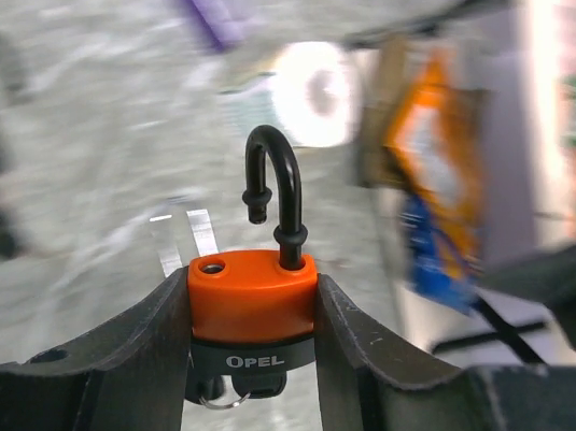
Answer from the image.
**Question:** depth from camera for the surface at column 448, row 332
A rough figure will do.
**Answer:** 70 cm

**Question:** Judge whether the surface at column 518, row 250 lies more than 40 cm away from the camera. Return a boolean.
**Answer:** True

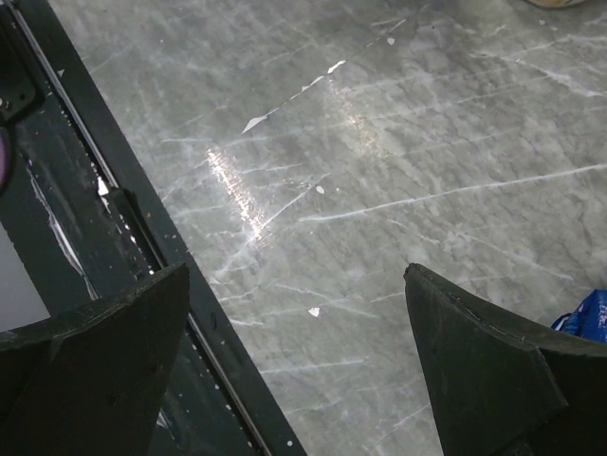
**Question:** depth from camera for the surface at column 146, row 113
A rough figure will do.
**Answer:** 36 cm

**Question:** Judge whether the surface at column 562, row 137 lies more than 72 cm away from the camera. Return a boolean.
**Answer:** False

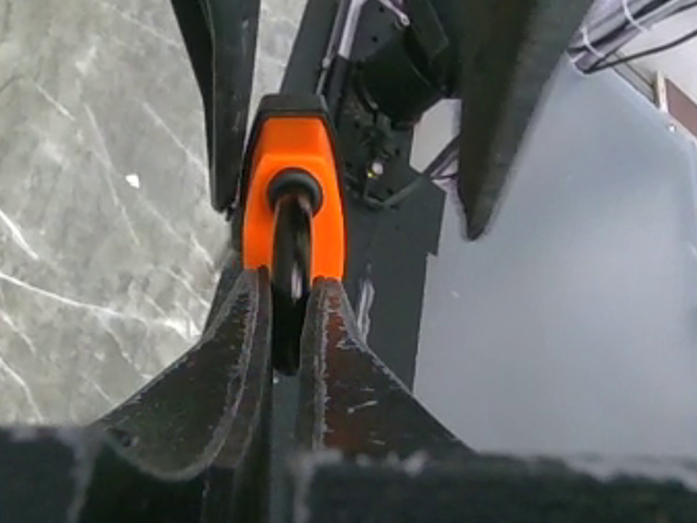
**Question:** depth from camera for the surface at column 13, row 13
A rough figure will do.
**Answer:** 47 cm

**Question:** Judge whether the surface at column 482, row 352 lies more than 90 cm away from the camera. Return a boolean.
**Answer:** False

